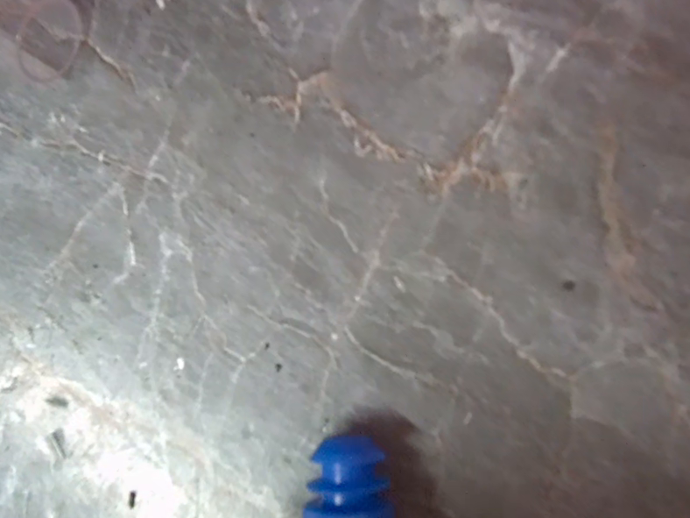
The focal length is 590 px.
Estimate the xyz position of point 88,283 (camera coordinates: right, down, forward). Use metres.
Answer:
(-0.050, 0.005, 0.117)

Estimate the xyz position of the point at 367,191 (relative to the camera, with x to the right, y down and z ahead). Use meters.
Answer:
(0.004, -0.011, 0.111)

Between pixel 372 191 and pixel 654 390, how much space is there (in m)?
0.060

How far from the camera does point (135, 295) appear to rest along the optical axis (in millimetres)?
115

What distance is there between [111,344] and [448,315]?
0.065m

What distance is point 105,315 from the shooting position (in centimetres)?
11.6

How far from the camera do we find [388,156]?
0.111 meters

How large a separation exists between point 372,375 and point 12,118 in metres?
0.086

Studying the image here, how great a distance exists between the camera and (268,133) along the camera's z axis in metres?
0.114

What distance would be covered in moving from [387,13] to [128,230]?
63mm

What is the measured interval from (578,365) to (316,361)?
47mm

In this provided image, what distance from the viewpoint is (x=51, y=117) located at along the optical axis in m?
0.120

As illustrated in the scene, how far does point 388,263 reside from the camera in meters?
0.109

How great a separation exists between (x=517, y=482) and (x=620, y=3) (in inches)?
3.21

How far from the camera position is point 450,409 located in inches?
4.16

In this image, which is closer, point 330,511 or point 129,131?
point 330,511

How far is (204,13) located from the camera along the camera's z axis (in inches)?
4.62

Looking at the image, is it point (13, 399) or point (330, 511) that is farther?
point (13, 399)

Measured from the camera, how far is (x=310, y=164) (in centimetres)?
11.2

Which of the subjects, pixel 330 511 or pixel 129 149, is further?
pixel 129 149

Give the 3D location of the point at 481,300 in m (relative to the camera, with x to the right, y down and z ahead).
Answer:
(0.025, 0.007, 0.106)
